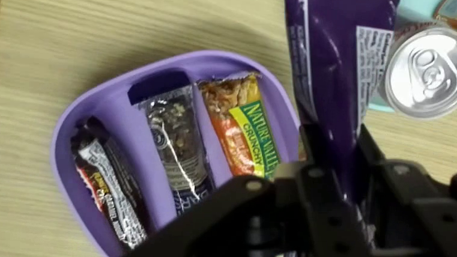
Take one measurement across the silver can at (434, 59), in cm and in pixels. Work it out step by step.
Real span ~ 5.5 cm
Endpoints: (425, 118), (440, 24)
Span in the image = sqrt((440 - 425)**2 + (118 - 24)**2) = 95 px
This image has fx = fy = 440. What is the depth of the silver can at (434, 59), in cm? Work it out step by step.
Distance = focal length * real span / span in the image = 440 * 5.5 / 95 = 25.5 cm
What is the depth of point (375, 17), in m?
0.143
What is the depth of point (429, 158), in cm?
39.0
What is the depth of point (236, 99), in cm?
32.0
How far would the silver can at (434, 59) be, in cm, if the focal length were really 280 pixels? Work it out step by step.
Distance = focal length * real span / span in the image = 280 * 5.5 / 95 = 16.2 cm
